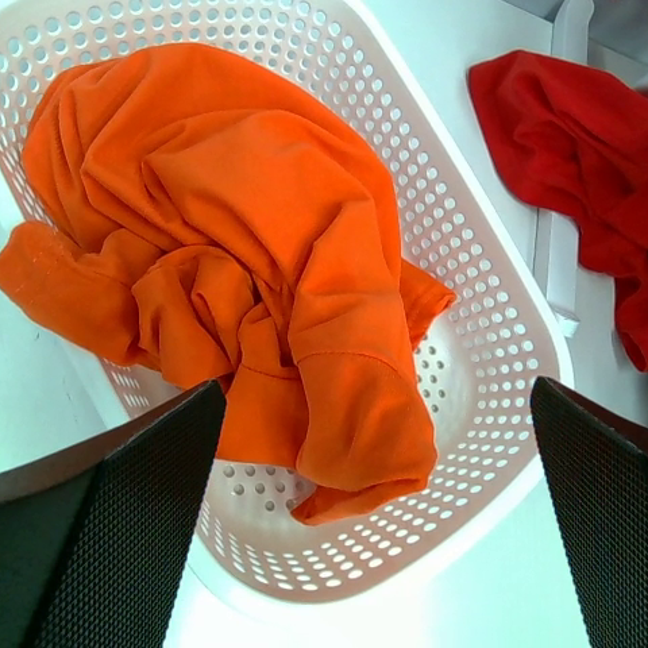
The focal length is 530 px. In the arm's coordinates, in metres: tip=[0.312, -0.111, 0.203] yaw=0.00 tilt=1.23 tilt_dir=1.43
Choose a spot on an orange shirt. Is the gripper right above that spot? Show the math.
Orange shirt: at (243, 243)
Going straight down, the gripper lands at: (306, 427)
Error right in the picture ~ -0.029 m
Error up in the picture ~ 0.093 m
Picture right, in the arm's axes = (cos(yaw), sin(yaw)) = (cos(0.00), sin(0.00)) = (1.000, 0.000)
Picture up, in the arm's axes = (-sin(yaw), cos(yaw)) = (0.000, 1.000)
Move = error right * picture right + error up * picture up = -0.029 * (1.000, 0.000) + 0.093 * (0.000, 1.000) = (-0.029, 0.093) m
New position = tip + move = (0.312, -0.111) + (-0.029, 0.093) = (0.283, -0.018) m
Length of the move = sqrt((-0.029)**2 + 0.093**2) = 0.097 m
Lined up (within 0.02 m)? 0.097 >= 0.02, so no
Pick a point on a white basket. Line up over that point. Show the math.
White basket: at (485, 366)
Going straight down, the gripper lands at: (306, 427)
Error right in the picture ~ 0.145 m
Error up in the picture ~ 0.059 m
Picture right, in the arm's axes = (cos(yaw), sin(yaw)) = (cos(0.00), sin(0.00)) = (1.000, 0.000)
Picture up, in the arm's axes = (-sin(yaw), cos(yaw)) = (0.000, 1.000)
Move = error right * picture right + error up * picture up = 0.145 * (1.000, 0.000) + 0.059 * (0.000, 1.000) = (0.145, 0.059) m
New position = tip + move = (0.312, -0.111) + (0.145, 0.059) = (0.457, -0.052) m
Length of the move = sqrt(0.145**2 + 0.059**2) = 0.157 m
Lined up before the move (within 0.02 m)? 0.157 >= 0.02, so no
